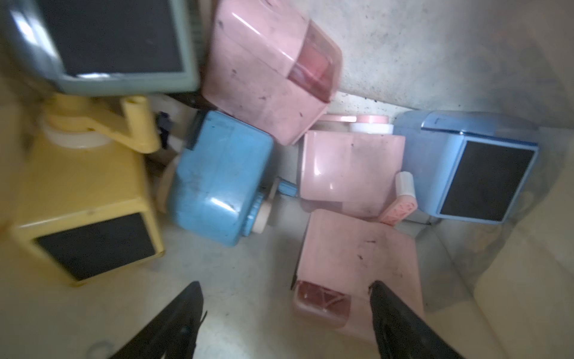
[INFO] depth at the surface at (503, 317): 11 cm.
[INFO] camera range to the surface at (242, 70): 12 cm.
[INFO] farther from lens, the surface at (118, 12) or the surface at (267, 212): The surface at (267, 212).
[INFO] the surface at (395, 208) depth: 14 cm.
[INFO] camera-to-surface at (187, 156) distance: 14 cm.
